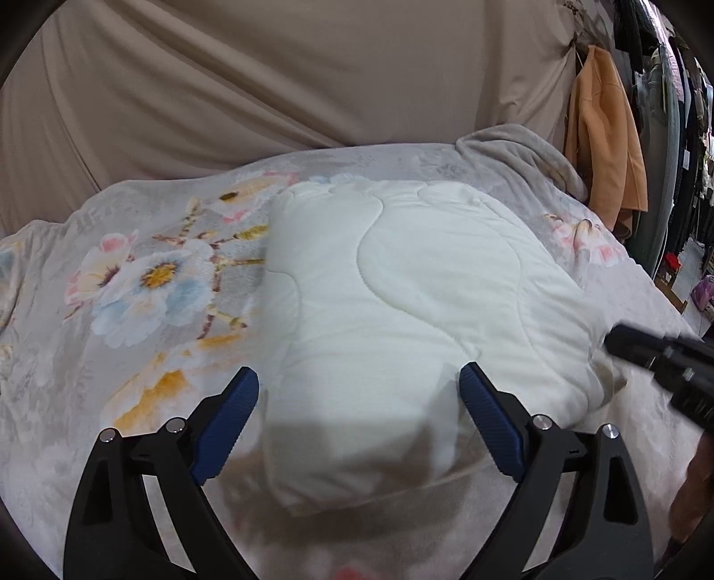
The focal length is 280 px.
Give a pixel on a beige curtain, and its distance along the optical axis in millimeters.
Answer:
(277, 80), 401 millimeters

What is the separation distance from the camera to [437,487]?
0.463 ft

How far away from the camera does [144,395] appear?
19.2 centimetres

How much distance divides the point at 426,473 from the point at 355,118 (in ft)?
2.044

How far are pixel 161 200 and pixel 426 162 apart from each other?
57.9 cm

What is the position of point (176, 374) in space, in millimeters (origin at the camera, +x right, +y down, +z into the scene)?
(-174, 79, 215)

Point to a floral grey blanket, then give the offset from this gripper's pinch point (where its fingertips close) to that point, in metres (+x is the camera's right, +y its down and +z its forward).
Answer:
[147,286], offset (-0.297, -0.042, 0.178)

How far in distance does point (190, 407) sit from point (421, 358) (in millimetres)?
200

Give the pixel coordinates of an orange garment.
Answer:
[607, 134]

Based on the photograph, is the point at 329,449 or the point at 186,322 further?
the point at 186,322

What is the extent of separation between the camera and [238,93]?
0.395 metres

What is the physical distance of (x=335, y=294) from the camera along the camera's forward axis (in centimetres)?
14.8

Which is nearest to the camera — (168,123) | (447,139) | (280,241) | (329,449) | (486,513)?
(329,449)

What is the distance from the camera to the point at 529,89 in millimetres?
455

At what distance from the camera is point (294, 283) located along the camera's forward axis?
0.162 metres

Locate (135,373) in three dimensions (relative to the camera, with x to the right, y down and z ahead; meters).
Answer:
(-0.232, 0.085, 0.209)

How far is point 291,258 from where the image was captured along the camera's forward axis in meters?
0.180

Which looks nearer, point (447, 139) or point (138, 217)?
point (138, 217)

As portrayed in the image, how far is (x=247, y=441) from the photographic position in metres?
0.176

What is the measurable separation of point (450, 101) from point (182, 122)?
1.958 ft
